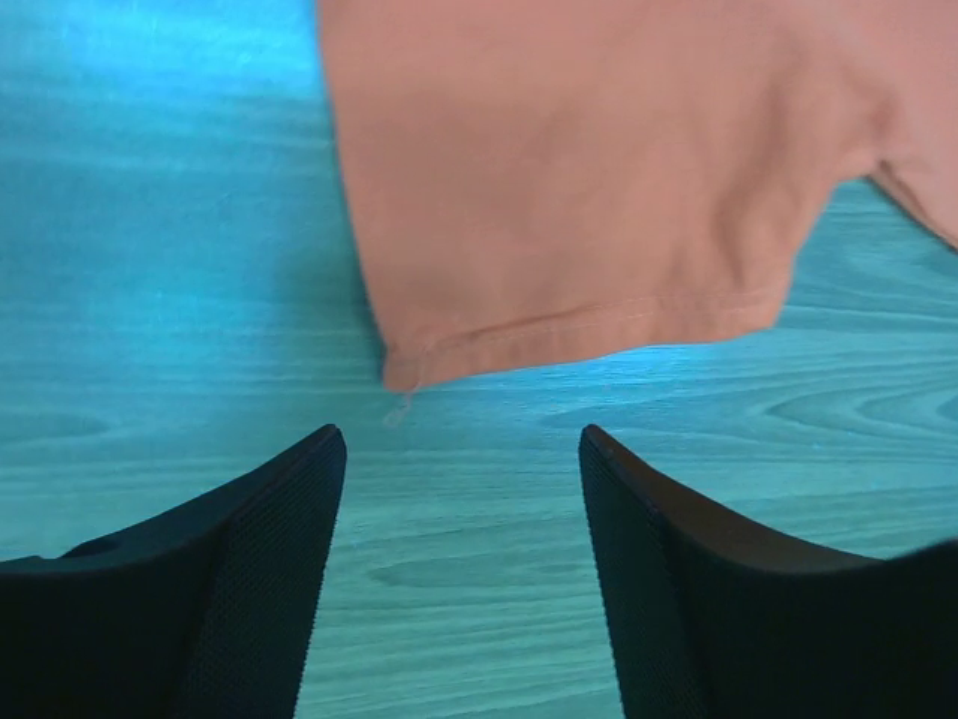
Is the orange cloth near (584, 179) within a radius of 2 inches around the gripper fingertips? -> no
